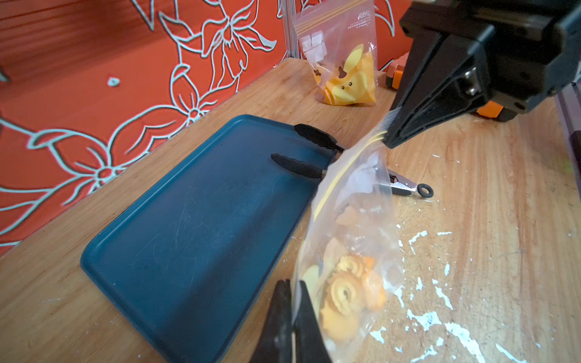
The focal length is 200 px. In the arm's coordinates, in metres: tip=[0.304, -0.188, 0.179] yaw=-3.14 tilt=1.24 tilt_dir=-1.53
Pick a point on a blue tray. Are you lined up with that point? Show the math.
Blue tray: pixel (182, 260)
Where the gripper would land if it went straight down: (294, 290)
Gap right in the picture ≈ -0.174 m
Gap up in the picture ≈ 0.087 m
Picture right, in the arm's axes = (cos(yaw), sin(yaw)) = (cos(-3.14), sin(-3.14)) = (-1.000, -0.002)
Picture up, in the arm's axes = (-sin(yaw), cos(yaw)) = (0.002, -1.000)
Move = gap right * picture right + gap up * picture up = -0.174 * (-1.000, -0.002) + 0.087 * (0.002, -1.000) = (0.174, -0.087) m
Goal = tip + move = (0.304, -0.188) + (0.174, -0.087) = (0.478, -0.275) m
Distance to move = sqrt(0.174^2 + (-0.087)^2) = 0.195 m
Lined up (within 0.02 m)? 0.195 >= 0.02, so no
